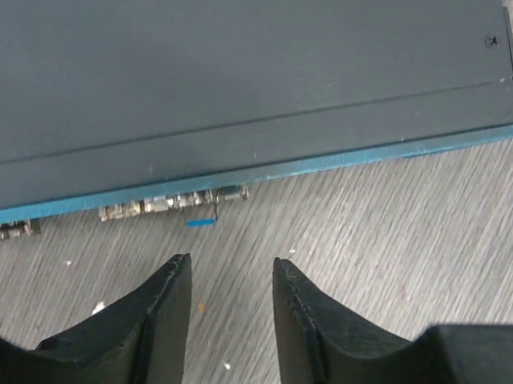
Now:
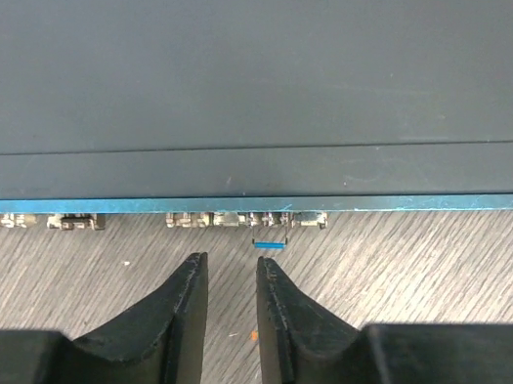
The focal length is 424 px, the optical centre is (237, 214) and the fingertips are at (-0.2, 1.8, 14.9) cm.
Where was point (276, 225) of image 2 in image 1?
[203, 203]
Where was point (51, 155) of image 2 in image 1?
out of view
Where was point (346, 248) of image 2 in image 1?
[270, 214]
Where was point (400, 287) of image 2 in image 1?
[322, 240]
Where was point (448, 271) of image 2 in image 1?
[361, 219]
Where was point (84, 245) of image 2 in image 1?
[23, 252]
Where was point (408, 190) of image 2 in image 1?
[310, 153]
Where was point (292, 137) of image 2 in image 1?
[202, 120]
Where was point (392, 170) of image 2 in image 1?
[294, 138]
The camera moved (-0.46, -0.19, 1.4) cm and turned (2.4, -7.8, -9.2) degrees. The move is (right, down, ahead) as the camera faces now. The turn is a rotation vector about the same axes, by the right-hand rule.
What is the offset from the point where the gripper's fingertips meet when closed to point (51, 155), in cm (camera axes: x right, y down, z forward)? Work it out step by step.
Same point in image 1: out of view, so can't triangulate
Estimated depth ≈ 14.4 cm
Right of the camera = (x - centre x) · depth / focal length = (51 - 237) · 14.4 / 424 = -6.3 cm
Down from the camera = (y - centre y) · depth / focal length = (155 - 214) · 14.4 / 424 = -2.0 cm
From the fingertips = (right, down, depth) - fingertips = (-6.3, -2.0, 14.4) - (-0.2, 1.8, 14.9) = (-6.1, -3.8, -0.5) cm
If I closed now, would that point be between the fingertips? no
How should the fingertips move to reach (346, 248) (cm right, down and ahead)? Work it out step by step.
Same point in image 1: (270, 214)
Lens distortion: small
Without the rotation = (270, 214) rotated by (-2.4, 7.8, 9.2) degrees = (327, 242)
Shift in x = 327 - 346 = -19 px
Pixels from centre = 327 - 237 = 90 px
Depth = (focal length · move right - pixels from centre · move ahead) / shift = (424 · (-0.46) - 90 · 1.4) / (-19) = (-195.04 - 126) / (-19) = -321.04 / (-19) = 16.9 cm
Right of the camera = (x - centre x) · depth / focal length = (346 - 237) · 16.9 / 424 = 4.3 cm
Down from the camera = (y - centre y) · depth / focal length = (248 - 214) · 16.9 / 424 = 1.4 cm
From the fingertips = (right, down, depth) - fingertips = (4.3, 1.4, 16.9) - (-0.2, 1.8, 14.9) = (4.5, -0.4, 2.0) cm
If I closed now, would that point be between the fingertips? no
